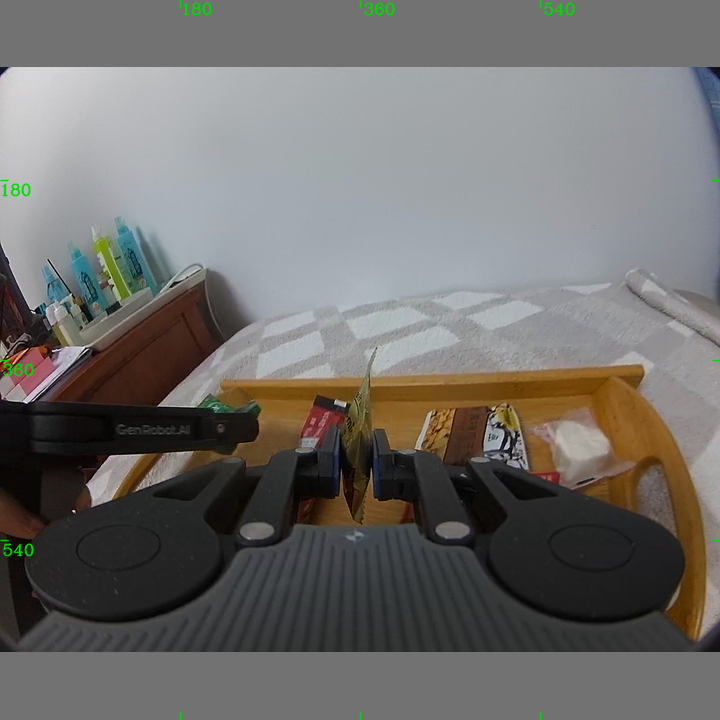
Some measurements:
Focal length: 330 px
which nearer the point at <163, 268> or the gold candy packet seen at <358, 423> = The gold candy packet seen at <358, 423>
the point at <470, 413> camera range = 8 in
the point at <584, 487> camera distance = 6 in
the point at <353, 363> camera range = 14 in
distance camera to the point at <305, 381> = 12 in
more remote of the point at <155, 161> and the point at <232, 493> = The point at <155, 161>
